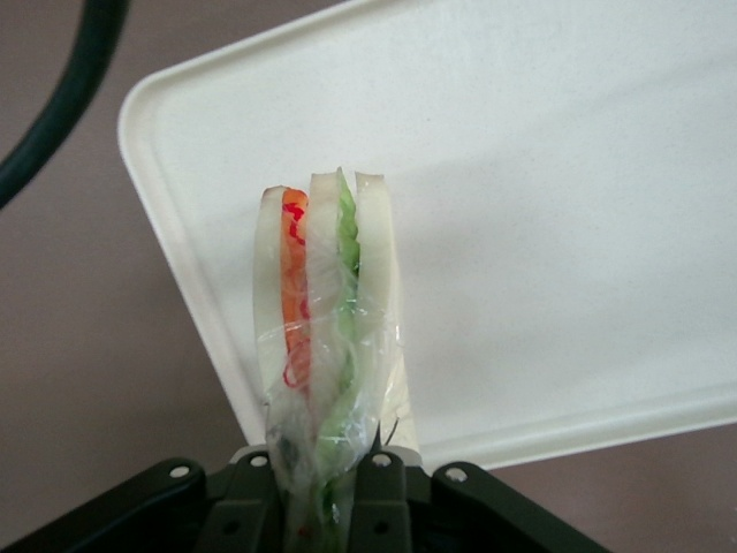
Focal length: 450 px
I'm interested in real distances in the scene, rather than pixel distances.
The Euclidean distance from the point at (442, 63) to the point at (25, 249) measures 0.26 meters.
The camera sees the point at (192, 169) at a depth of 0.24 meters.
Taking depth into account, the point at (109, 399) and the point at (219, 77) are 0.22 meters apart.
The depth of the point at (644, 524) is 0.29 meters.
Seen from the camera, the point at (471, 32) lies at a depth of 0.21 meters.
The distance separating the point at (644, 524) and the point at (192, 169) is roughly 0.36 meters.
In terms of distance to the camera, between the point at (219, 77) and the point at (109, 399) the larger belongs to the point at (109, 399).
